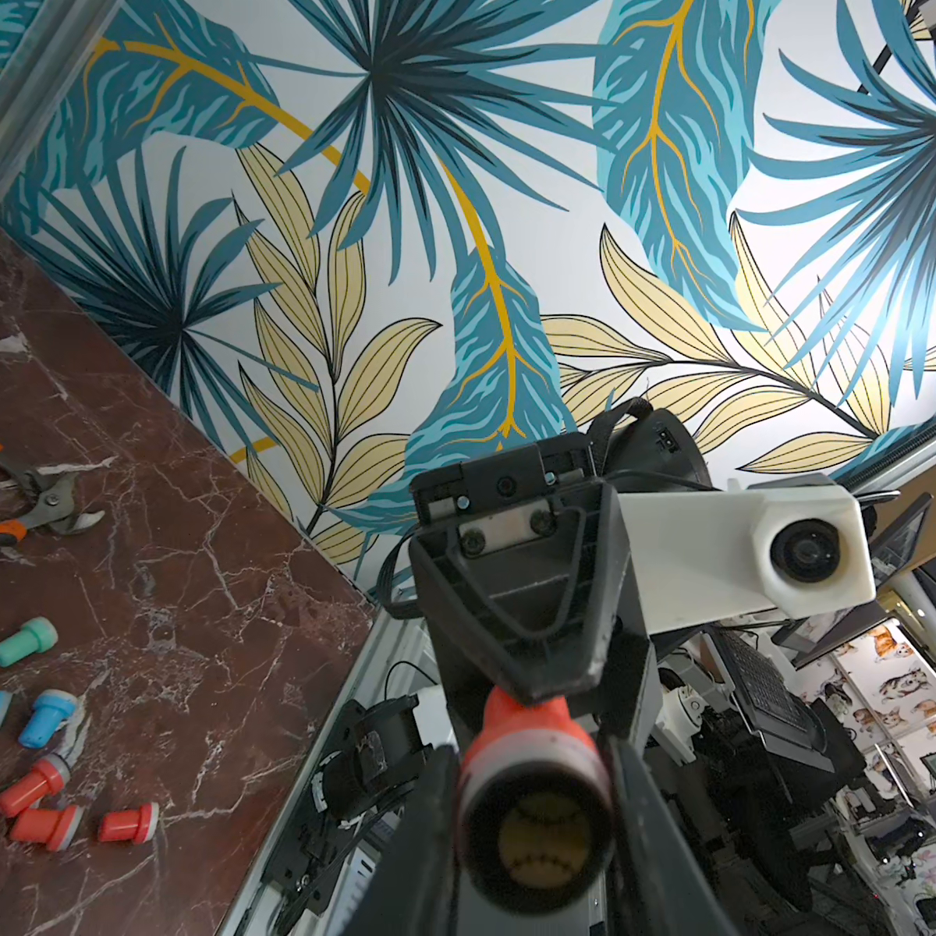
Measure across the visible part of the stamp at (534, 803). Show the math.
Real size ≈ 2.3 cm
Opposite edges: (459, 792), (612, 816)
Apparent size = √((612 − 459)² + (816 − 792)²) = 155 px
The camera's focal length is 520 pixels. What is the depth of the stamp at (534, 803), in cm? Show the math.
Distance from the camera = focal length × real size ÷ apparent size = 520 × 2.3 ÷ 155 = 7.7 cm
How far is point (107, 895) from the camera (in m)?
0.390
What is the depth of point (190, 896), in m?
0.429
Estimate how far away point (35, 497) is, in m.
0.493
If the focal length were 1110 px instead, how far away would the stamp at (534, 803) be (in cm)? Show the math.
Distance from the camera = focal length × real size ÷ apparent size = 1110 × 2.3 ÷ 155 = 16.5 cm
